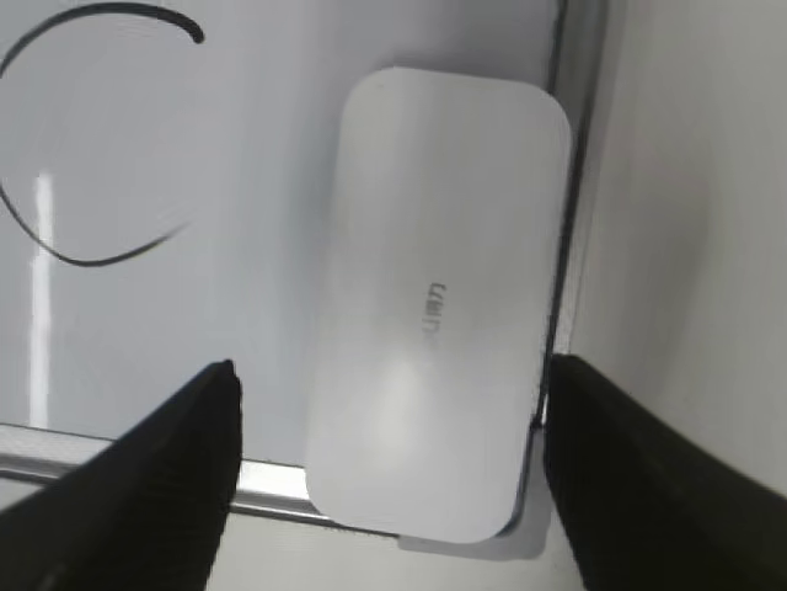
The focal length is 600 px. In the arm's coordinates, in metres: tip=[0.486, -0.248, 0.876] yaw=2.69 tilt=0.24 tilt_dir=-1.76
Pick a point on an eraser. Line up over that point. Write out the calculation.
Eraser: pixel (429, 297)
Going straight down, the gripper lands at: (397, 340)
Offset right in the image: about 0.008 m
Offset up in the image: about 0.011 m
Image right, in the arm's axes = (cos(yaw), sin(yaw)) = (cos(2.69), sin(2.69)) = (-0.900, 0.436)
Image up, in the arm's axes = (-sin(yaw), cos(yaw)) = (-0.436, -0.900)
Move = offset right * image right + offset up * image up = 0.008 * (-0.900, 0.436) + 0.011 * (-0.436, -0.900) = (-0.012, -0.006) m
New position = tip + move = (0.486, -0.248) + (-0.012, -0.006) = (0.474, -0.254) m
Distance to move = sqrt((-0.012)^2 + (-0.006)^2) = 0.013 m
Lined up to begin with (within 0.02 m)? 0.013 < 0.02, so yes
